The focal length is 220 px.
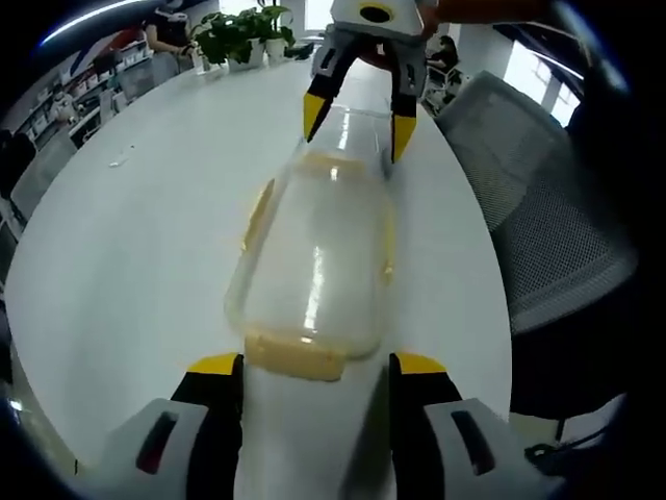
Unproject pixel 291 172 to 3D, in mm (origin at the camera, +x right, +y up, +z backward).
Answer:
(-36, 85, -222)

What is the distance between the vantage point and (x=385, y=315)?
0.15 metres

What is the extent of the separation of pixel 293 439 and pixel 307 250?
140 millimetres

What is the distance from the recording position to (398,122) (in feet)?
0.54

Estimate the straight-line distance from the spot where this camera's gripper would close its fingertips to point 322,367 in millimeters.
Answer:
20

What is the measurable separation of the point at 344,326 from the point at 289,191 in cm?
13.5

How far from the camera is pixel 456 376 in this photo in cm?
12.6

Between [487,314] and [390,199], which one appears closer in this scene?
[487,314]

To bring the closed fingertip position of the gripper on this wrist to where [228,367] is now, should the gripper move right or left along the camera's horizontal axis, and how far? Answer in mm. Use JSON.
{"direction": "left", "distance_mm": 42}

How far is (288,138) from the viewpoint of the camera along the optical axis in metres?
0.26

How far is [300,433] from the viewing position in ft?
0.34

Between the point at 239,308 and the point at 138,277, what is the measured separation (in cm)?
11.3

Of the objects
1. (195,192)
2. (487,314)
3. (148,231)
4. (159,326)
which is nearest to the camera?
(159,326)

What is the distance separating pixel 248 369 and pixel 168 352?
0.07 meters

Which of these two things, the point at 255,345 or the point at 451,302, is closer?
the point at 255,345

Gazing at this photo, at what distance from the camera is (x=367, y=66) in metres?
0.63

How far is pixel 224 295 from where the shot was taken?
0.491 feet

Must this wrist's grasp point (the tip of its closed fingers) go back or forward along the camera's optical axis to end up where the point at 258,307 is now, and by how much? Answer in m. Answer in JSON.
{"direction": "forward", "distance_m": 0.023}

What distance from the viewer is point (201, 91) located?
0.43 metres

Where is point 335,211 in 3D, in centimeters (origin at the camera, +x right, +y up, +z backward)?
(0.8, 3.6, -19.6)

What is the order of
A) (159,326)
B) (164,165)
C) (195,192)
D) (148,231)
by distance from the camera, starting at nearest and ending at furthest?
1. (159,326)
2. (148,231)
3. (195,192)
4. (164,165)

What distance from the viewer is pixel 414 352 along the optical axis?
0.446ft

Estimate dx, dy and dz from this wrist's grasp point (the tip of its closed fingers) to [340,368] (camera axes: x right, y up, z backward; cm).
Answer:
(1.2, -2.2, 0.0)

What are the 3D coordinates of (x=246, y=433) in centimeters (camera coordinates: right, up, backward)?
(-5.2, -11.7, -10.0)

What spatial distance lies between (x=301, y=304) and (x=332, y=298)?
0.074 ft

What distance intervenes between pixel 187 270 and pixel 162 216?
84mm

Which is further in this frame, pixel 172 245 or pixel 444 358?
pixel 172 245
